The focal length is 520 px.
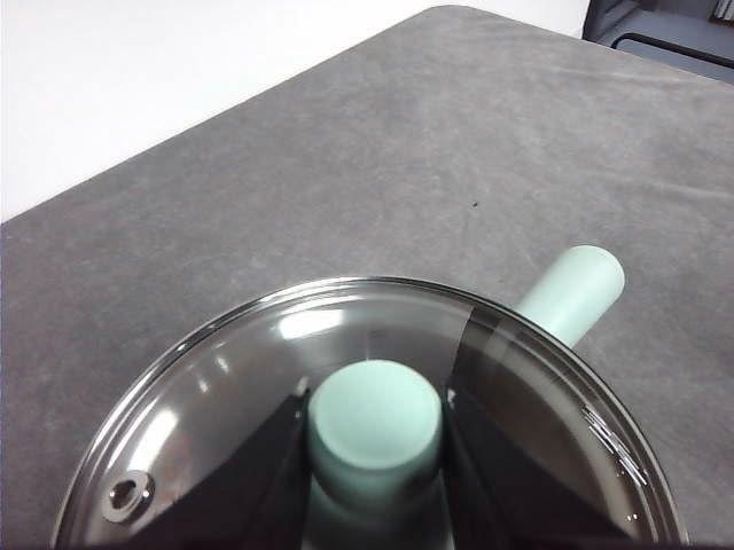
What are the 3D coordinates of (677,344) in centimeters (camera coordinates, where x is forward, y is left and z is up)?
(35.5, -20.4, -4.7)

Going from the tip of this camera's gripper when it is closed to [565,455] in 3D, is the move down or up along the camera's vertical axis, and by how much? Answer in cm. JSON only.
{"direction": "down", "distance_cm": 2.3}

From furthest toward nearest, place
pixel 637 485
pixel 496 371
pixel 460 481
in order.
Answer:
pixel 496 371
pixel 637 485
pixel 460 481

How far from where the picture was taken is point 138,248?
410 millimetres

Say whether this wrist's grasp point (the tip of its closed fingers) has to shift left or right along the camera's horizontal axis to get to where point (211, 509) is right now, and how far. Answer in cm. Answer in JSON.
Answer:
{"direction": "left", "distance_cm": 2.4}

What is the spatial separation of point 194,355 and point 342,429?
82 millimetres

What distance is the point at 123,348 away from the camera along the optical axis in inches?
13.62

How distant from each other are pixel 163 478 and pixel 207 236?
29.8cm

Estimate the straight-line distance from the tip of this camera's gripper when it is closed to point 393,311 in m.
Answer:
0.056

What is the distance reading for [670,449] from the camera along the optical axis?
0.304 meters

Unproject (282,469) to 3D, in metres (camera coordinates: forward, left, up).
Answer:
(0.089, 0.016, -0.033)

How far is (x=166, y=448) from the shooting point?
0.151 m

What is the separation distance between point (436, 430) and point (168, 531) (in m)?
0.050

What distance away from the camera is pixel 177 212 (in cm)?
44.0

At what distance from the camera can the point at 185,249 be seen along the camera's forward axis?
0.410 metres

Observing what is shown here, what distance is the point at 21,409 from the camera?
31.5cm

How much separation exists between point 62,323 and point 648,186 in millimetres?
487

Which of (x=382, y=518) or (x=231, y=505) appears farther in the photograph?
(x=382, y=518)

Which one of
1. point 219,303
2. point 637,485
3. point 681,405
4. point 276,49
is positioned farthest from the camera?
point 276,49

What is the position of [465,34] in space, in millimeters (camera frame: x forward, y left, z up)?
(679, -116, 313)

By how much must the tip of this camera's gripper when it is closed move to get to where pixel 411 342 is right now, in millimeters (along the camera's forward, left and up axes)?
(50, -11, 7)

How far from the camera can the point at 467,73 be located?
0.610 meters

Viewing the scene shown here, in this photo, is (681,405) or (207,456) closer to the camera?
(207,456)

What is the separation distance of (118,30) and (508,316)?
422 mm

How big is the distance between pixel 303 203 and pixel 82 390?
0.219 metres

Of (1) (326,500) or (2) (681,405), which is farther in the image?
(2) (681,405)

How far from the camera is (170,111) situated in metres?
0.502
